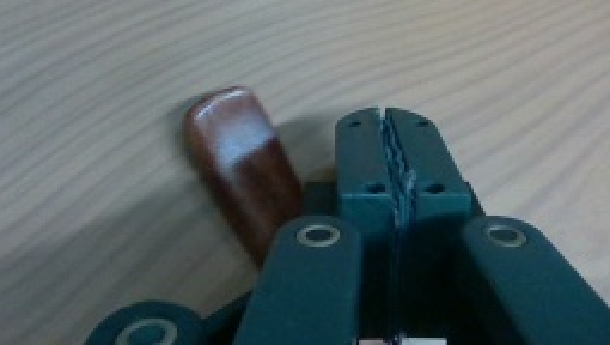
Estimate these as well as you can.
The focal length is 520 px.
Q: What's the camera's distance to the spot at pixel (139, 140)?
A: About 9.7 cm.
Q: What's the camera's distance to the spot at pixel (96, 44)?
A: About 9.8 cm.
Q: What's the camera's distance to the spot at pixel (383, 226)?
A: About 7.7 cm.
Q: What's the camera's distance to the spot at pixel (41, 58)?
A: About 9.3 cm.
Q: What's the camera's distance to the spot at pixel (127, 156)?
A: About 9.5 cm.
Q: What's the camera's distance to the spot at pixel (56, 269)?
A: About 8.7 cm.
